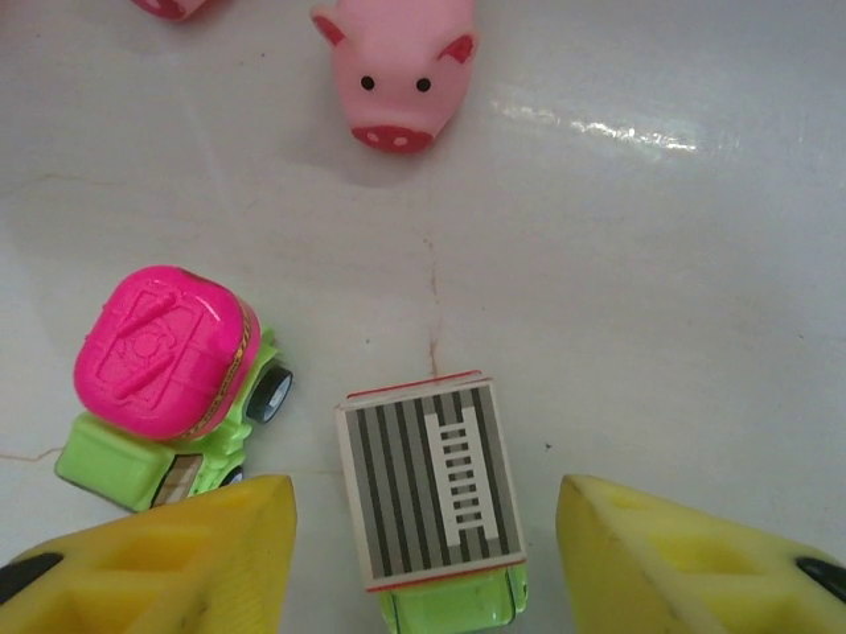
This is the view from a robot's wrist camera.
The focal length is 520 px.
**Should the end effector go left or right so it's aligned with the magenta truck at (165, 377)?**
left

**In your own frame, how far and which ways do you need to move to touch the striped truck at (430, 495)?**
0.0 centimetres to the right, 1.0 centimetres up, 0.8 centimetres back

